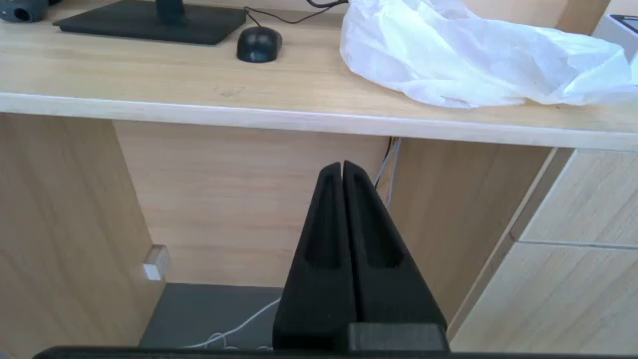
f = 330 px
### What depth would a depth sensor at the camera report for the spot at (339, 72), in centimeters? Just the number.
37.9

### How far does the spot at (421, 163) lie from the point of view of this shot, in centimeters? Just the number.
67.4

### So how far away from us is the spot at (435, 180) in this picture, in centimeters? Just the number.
59.6

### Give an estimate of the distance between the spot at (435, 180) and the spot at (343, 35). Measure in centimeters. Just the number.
33.7

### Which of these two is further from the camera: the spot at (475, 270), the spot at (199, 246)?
spot at (199, 246)

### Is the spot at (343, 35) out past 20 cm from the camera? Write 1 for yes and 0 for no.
1

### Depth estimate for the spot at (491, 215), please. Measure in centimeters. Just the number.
41.7

